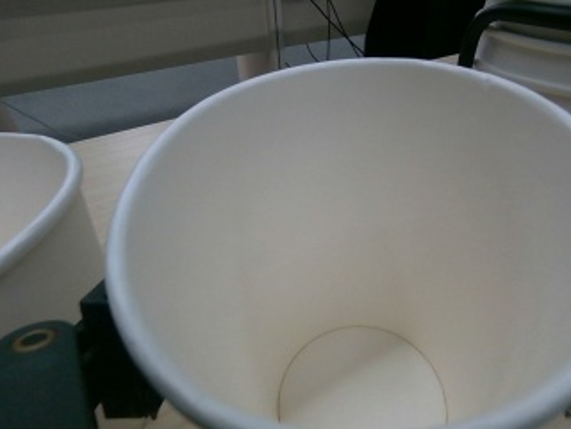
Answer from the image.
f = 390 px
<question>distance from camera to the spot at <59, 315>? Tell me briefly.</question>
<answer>Its depth is about 0.3 feet.</answer>
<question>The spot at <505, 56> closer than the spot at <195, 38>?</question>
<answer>Yes.</answer>
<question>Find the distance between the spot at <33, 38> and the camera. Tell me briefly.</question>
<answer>Close to 4.3 feet.</answer>
